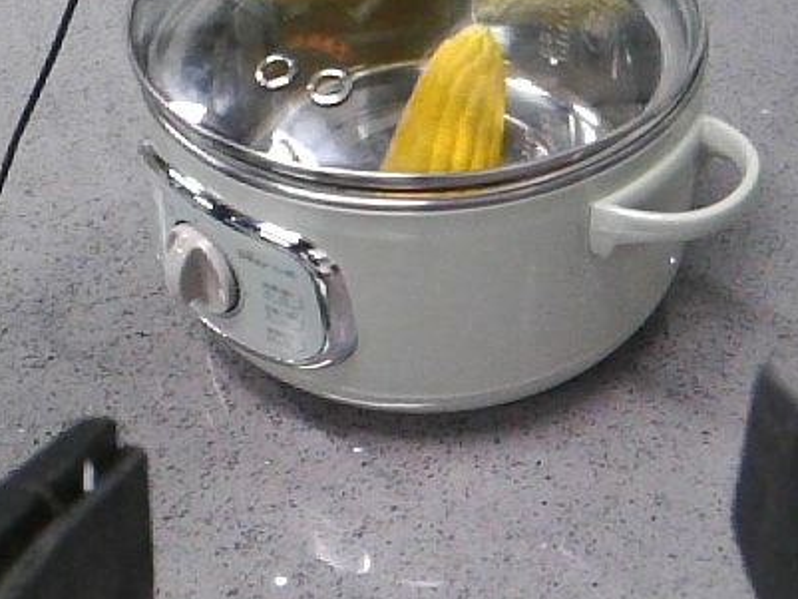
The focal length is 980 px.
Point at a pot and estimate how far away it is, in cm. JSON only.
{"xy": [424, 277], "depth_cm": 35.0}
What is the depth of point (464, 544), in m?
0.385
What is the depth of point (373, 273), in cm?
34.9
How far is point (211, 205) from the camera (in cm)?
36.4
